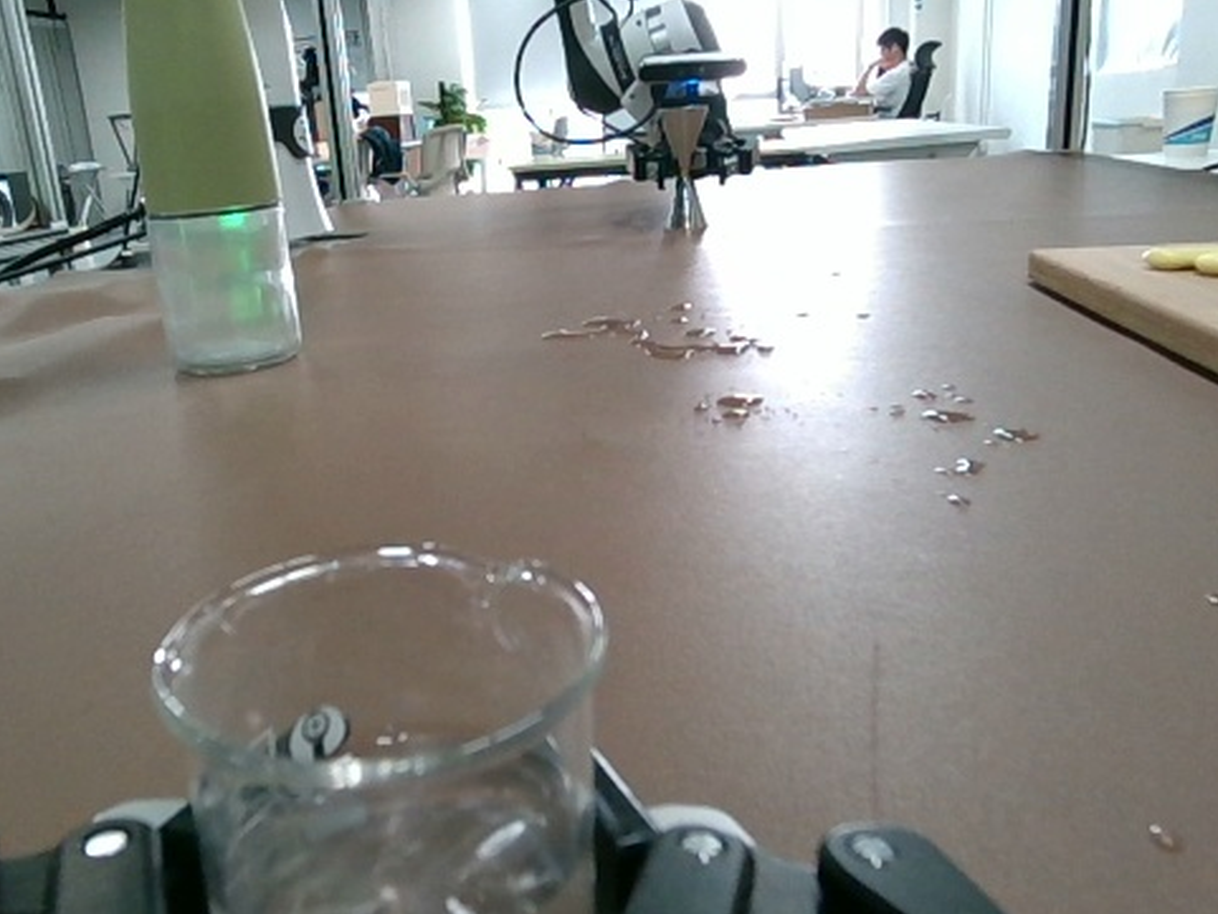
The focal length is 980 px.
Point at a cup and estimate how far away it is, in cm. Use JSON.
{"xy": [381, 707], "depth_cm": 16.4}
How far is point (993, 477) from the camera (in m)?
0.293
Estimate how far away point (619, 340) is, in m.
0.515
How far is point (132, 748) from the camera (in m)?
0.195
